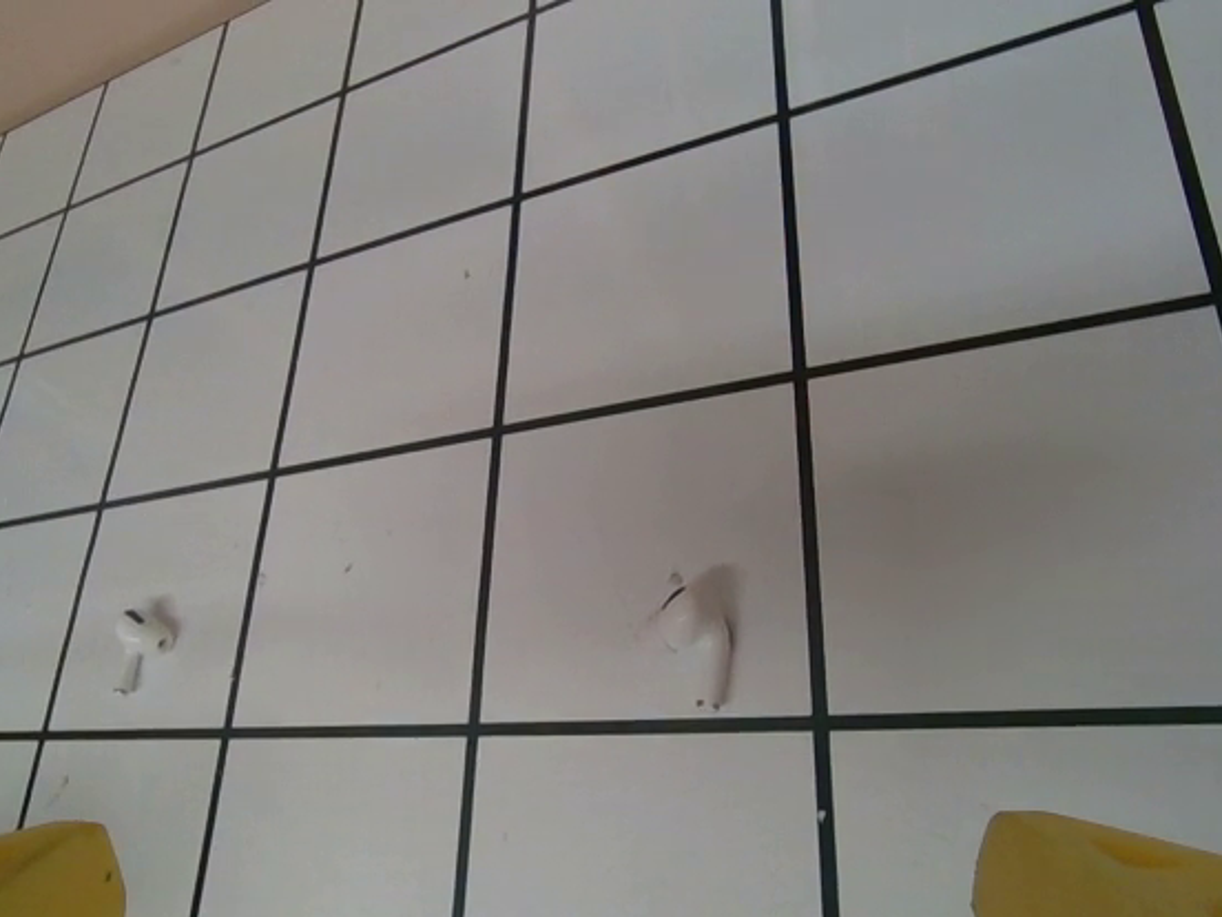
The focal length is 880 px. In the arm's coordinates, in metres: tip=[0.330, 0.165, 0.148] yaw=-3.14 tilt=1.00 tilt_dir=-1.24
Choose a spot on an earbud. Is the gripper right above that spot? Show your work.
Earbud: pixel (698, 627)
Spot straight below the gripper: (810, 915)
Error right in the picture ≈ -0.019 m
Error up in the picture ≈ 0.074 m
Picture right, in the arm's axes = (cos(yaw), sin(yaw)) = (cos(-3.14), sin(-3.14)) = (-1.000, -0.002)
Picture up, in the arm's axes = (-sin(yaw), cos(yaw)) = (0.002, -1.000)
Move = error right × picture right + error up × picture up = -0.019 × (-1.000, -0.002) + 0.074 × (0.002, -1.000) = (0.019, -0.074) m
Target = tip + move = (0.330, 0.165) + (0.019, -0.074) = (0.349, 0.091) m
Length of the move = √(0.019² + (-0.074)²) = 0.076 m
Lined up (within 0.02 m)? 0.076 ≥ 0.02, so no
